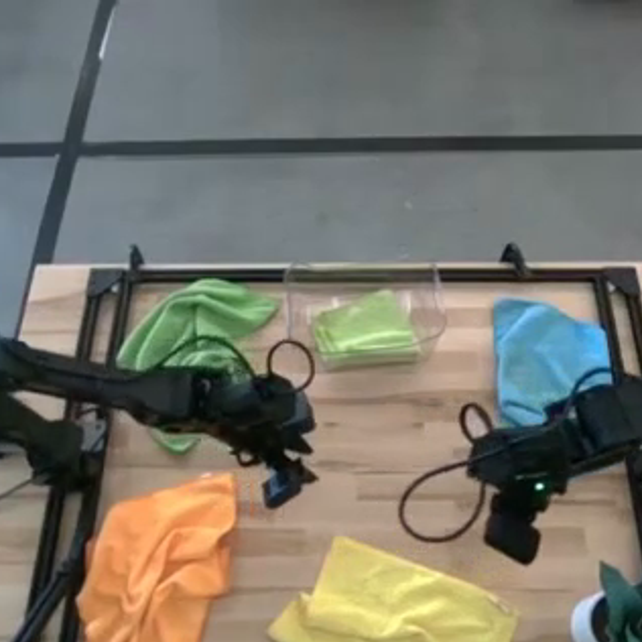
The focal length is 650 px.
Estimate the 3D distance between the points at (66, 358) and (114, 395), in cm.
6.5
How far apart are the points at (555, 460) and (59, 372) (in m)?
0.54
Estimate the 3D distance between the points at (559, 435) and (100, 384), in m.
0.50
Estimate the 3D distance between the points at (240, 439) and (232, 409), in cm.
6.6
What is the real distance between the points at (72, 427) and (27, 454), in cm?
6.6
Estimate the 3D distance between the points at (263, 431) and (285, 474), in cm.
6.2
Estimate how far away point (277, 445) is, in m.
0.85
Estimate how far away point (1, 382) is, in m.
0.67
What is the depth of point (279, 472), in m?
0.84
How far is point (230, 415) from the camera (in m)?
0.78
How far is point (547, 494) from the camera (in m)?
0.76
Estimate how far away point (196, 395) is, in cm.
77.1
